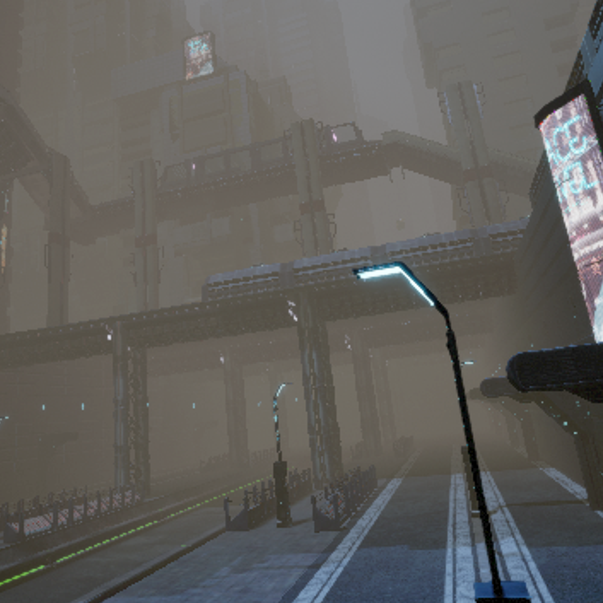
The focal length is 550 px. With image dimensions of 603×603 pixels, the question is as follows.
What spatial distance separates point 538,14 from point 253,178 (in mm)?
38462

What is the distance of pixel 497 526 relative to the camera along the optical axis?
772 inches

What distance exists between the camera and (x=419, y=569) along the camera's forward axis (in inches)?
606

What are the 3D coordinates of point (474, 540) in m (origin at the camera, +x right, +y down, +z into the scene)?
(5.35, 7.36, 18.06)

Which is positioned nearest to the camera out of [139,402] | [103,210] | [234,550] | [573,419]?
[234,550]

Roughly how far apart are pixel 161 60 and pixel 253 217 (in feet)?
99.0

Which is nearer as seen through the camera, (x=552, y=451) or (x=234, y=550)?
(x=234, y=550)

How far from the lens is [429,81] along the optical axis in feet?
233

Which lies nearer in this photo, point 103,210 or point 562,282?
point 562,282

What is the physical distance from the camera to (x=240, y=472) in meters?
51.6

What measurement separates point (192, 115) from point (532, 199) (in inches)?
2103

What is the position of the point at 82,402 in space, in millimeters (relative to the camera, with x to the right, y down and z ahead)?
(-21575, 9589, 53895)

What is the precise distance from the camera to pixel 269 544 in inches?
797

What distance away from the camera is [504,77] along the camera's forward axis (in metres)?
60.0

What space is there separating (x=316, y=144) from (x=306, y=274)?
2030cm

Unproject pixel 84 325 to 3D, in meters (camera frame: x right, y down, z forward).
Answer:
(-15.66, 1.52, 38.97)

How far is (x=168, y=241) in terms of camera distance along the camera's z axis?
67113 mm

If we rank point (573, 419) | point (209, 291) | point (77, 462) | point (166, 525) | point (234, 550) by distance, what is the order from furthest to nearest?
point (77, 462) → point (209, 291) → point (166, 525) → point (573, 419) → point (234, 550)

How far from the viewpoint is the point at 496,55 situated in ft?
199

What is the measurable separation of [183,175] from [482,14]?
3993cm

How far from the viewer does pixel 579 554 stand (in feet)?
50.7

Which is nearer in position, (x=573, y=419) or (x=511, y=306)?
(x=573, y=419)

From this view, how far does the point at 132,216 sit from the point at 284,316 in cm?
2839
